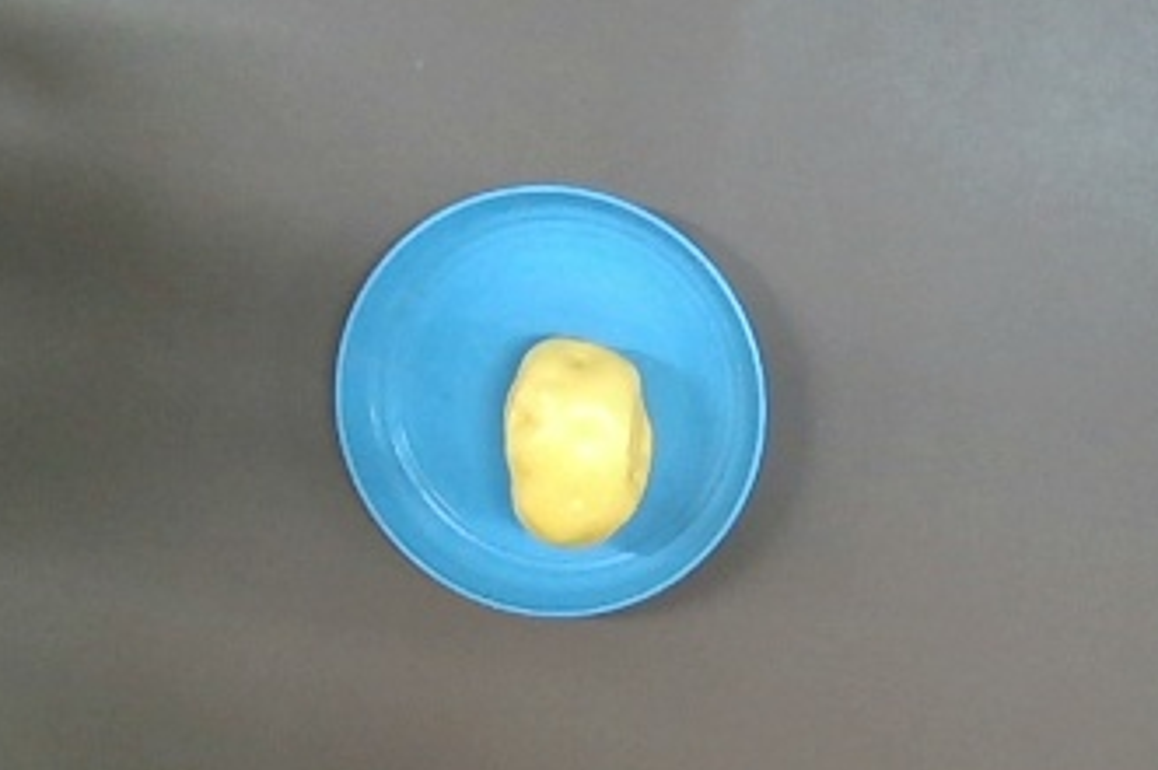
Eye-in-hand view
- When sorting by increasing size, is it an error if the yellow potato comes earlier than the light-blue plate at (516,267)?
- No
- Suppose the right arm holds the light-blue plate at (516,267) and the left arm holds the yellow potato, each across its width. Which arm has its fingers closer together, right arm or left arm?
- Left arm
